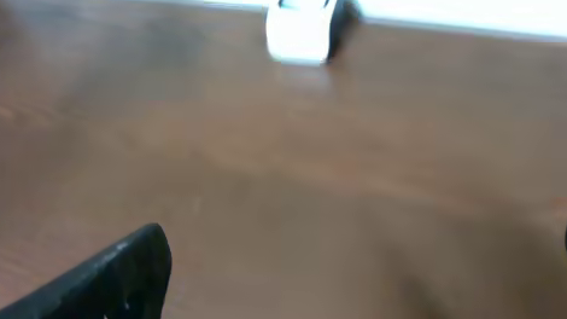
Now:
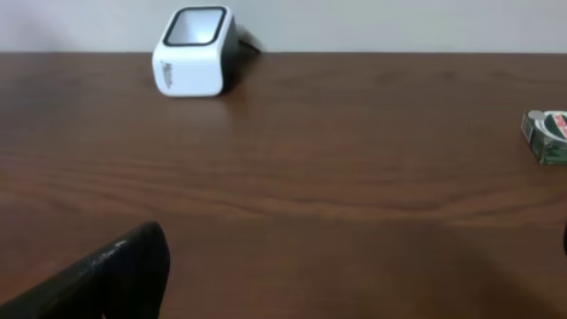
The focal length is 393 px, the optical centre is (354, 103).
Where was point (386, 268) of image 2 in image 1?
[480, 262]
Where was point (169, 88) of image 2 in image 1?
[279, 50]
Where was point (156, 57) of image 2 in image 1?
[270, 17]
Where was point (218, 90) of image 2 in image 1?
[325, 57]
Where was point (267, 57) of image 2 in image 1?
[367, 23]
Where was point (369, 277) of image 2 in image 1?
[464, 267]
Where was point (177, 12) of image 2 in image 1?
out of view
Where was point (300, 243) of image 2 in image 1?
[401, 223]
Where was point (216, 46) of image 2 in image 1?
[326, 13]
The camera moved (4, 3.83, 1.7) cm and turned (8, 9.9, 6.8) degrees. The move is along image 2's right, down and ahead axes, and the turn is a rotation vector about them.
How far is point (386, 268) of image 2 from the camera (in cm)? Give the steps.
Match in image 1: (480, 262)
Lens distortion: small
With the camera's turn undone = (480, 262) rotated by (-8, -9.9, -6.8) degrees = (435, 308)
Disparity in x = 435 - 386 = 49 px
Pixels from centre = 435 - 354 = 81 px
Depth = (focal length · move right - pixels from centre · move ahead) / disparity = (393 · 4 - 81 · 1.7) / 49 = (1572 - 137.7) / 49 = 1434.3 / 49 = 29.3 cm
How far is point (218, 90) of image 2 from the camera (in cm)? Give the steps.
Match in image 1: (325, 57)
Lens distortion: small
With the camera's turn undone = (325, 57) rotated by (-8, -9.9, -6.8) degrees = (253, 120)
Disparity in x = 253 - 218 = 35 px
Pixels from centre = 253 - 354 = -101 px
Depth = (focal length · move right - pixels from centre · move ahead) / disparity = (393 · 4 - (-101) · 1.7) / 35 = (1572 - (-171.7)) / 35 = 1743.7 / 35 = 49.8 cm
